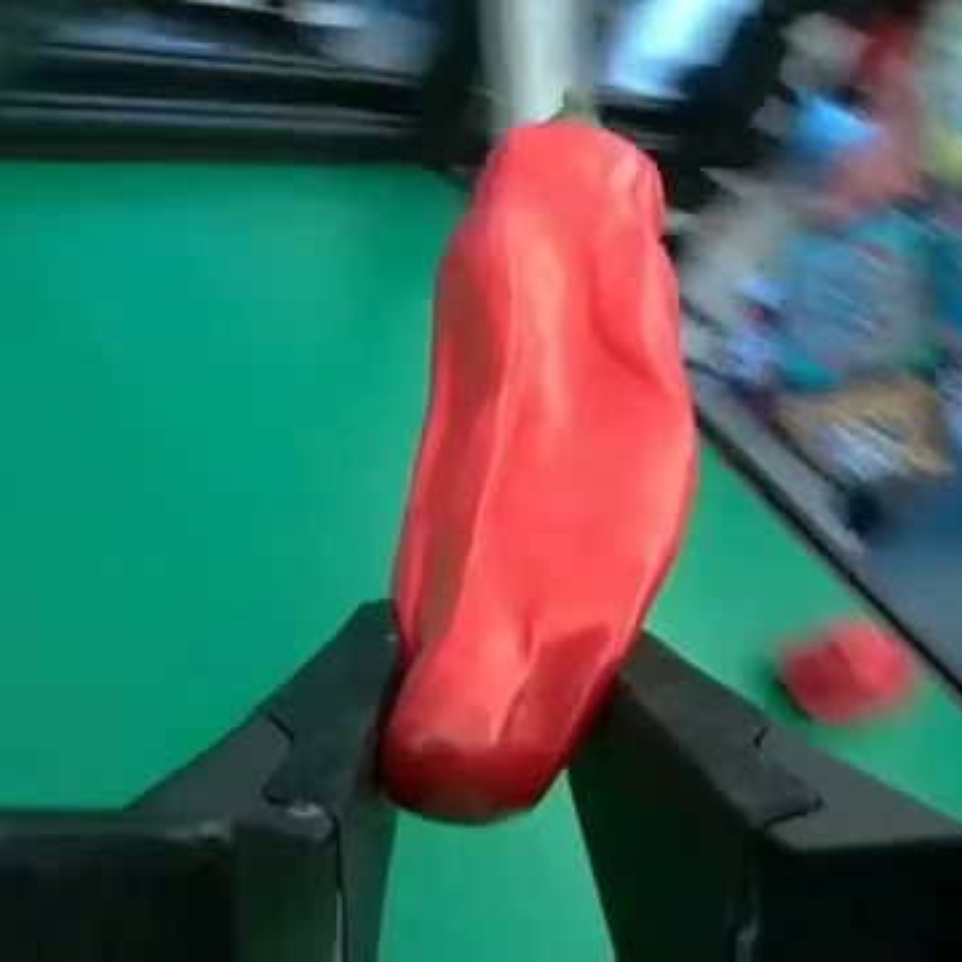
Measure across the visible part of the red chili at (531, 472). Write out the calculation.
Actual size: about 3.0 cm
Endpoints: (417, 456), (689, 495)
Size in pixels = sqrt((689 - 417)^2 + (495 - 456)^2) = 275 px
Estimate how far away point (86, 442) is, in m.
0.225
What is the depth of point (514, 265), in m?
0.096
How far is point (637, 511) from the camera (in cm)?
8.8
